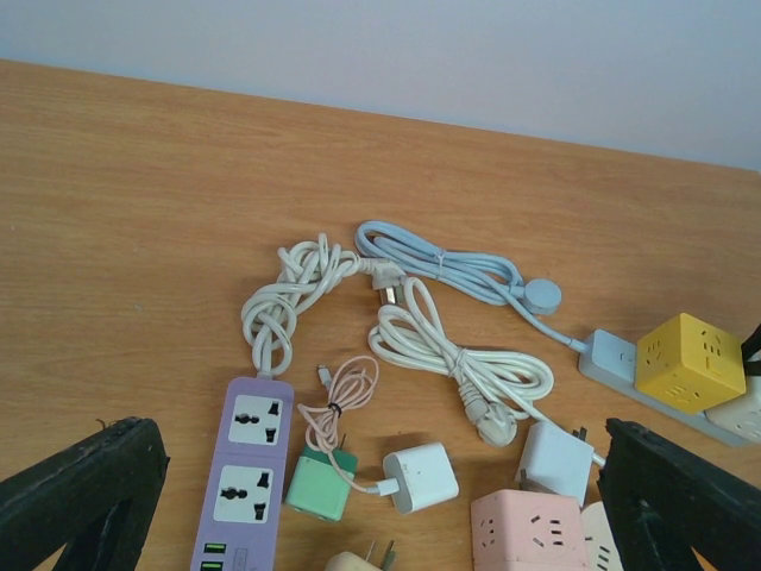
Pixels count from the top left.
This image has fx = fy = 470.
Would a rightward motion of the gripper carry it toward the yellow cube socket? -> yes
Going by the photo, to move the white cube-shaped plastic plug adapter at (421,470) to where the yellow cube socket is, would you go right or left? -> right
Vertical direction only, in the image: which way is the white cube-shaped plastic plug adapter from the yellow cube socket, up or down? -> down
